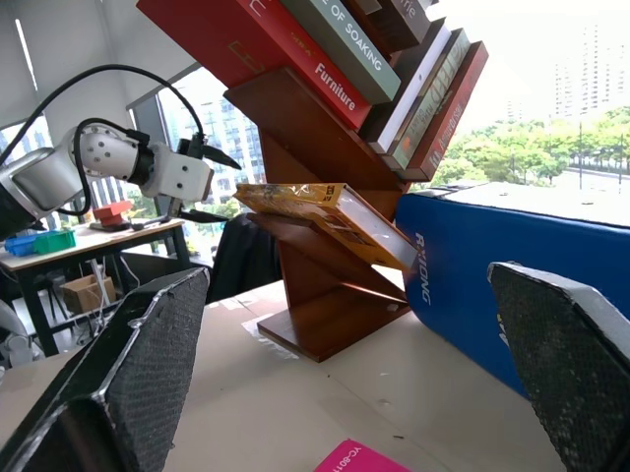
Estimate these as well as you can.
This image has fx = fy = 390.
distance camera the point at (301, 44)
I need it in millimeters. 384
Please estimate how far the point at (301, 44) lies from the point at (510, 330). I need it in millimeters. 366
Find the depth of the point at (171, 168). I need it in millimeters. 423
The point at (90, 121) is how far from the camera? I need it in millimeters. 409
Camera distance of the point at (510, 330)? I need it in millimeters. 91
